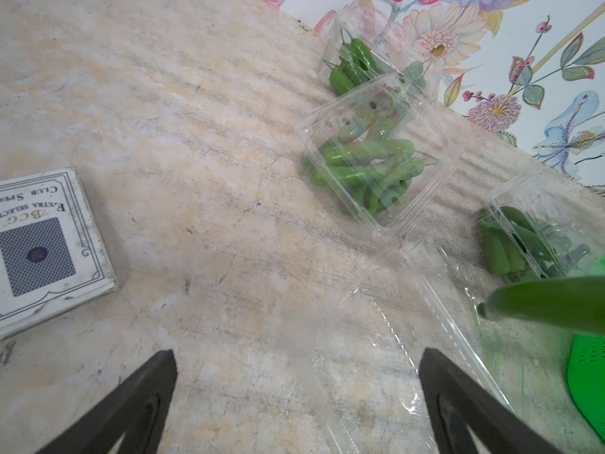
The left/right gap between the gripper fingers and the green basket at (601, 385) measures 32 cm to the right.
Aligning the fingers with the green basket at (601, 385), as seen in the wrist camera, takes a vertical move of 18 cm down.
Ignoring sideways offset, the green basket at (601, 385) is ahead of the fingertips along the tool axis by 11 cm.
